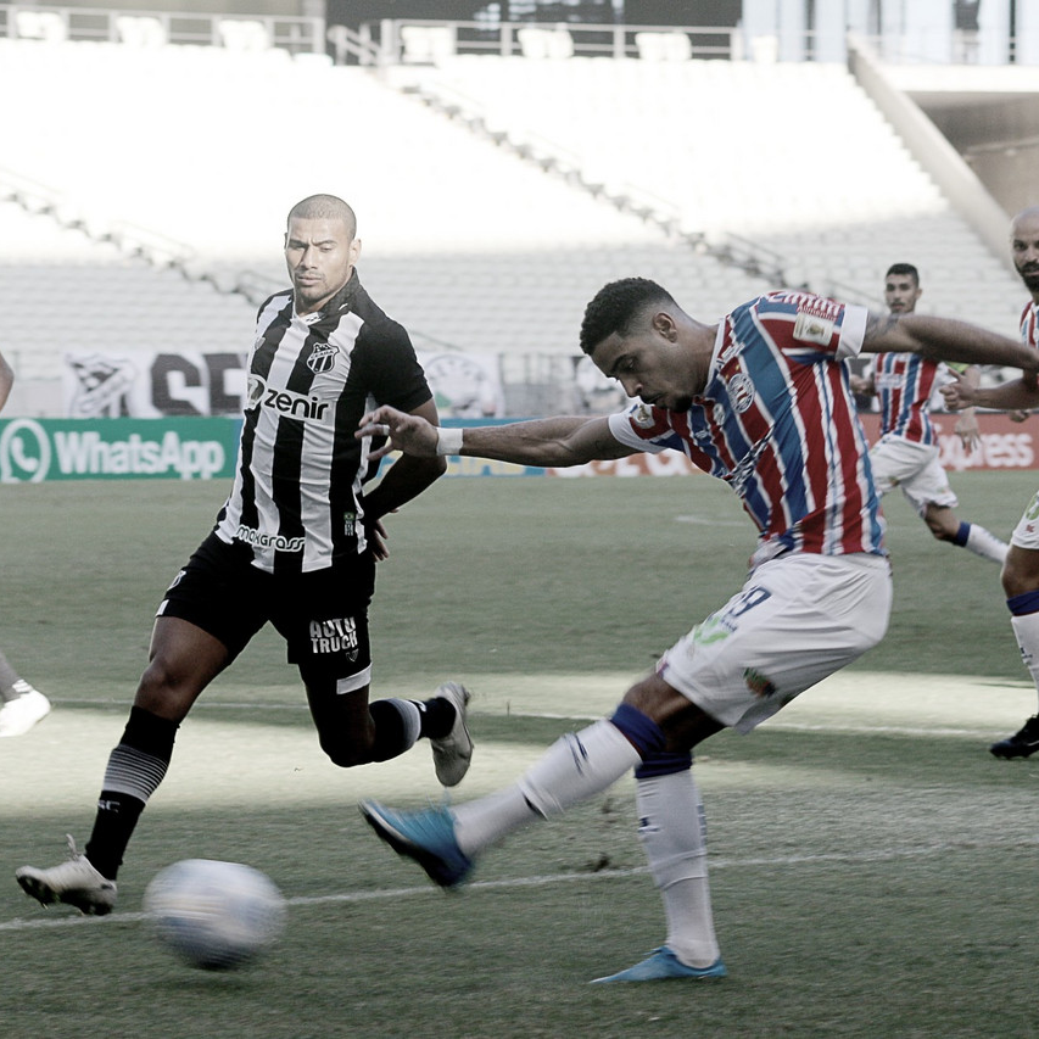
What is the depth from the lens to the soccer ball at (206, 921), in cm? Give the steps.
Edges: (144, 912), (286, 912)
True size across the view ≈ 30.6 cm
Size in pixels = 286 − 144 = 142 px
Focal length ≈ 4220 px
Depth = focal length × true size / size in pixels = 4220 × 30.6 / 142 = 909.4 cm
